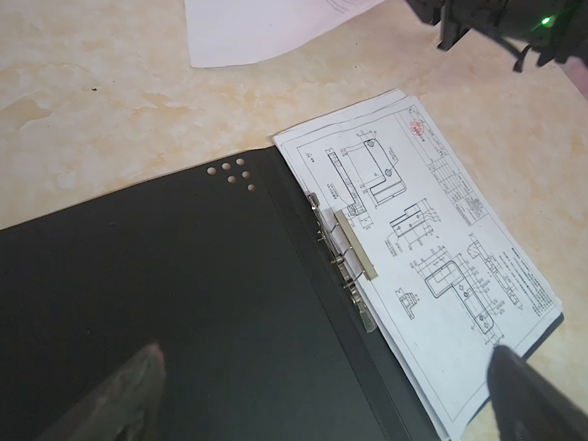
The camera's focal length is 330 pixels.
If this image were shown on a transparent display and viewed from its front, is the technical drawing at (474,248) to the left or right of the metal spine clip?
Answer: Right
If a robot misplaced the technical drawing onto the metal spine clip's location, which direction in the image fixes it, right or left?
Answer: Right
